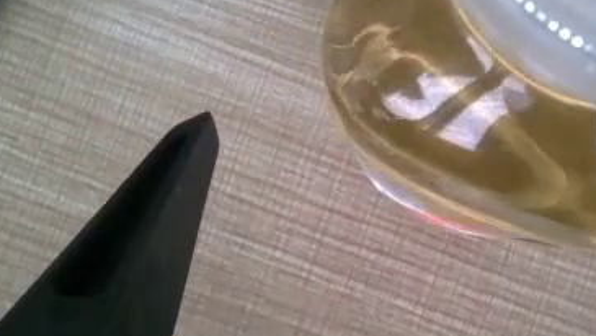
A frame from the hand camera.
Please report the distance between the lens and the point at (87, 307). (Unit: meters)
~0.076 m

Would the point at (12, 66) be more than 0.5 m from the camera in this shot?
No

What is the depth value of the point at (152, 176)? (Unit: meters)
~0.101 m

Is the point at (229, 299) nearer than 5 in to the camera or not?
No

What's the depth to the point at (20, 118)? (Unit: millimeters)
~227 mm

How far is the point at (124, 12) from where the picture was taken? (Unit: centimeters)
~22.4 cm

